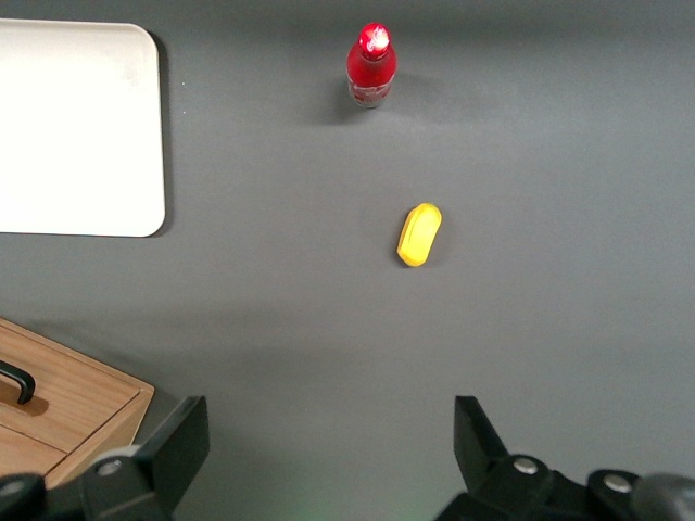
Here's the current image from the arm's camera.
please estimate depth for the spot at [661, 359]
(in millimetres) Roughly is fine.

603

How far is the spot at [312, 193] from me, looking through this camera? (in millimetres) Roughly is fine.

557

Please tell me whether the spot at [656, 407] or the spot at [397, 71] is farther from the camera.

spot at [656, 407]

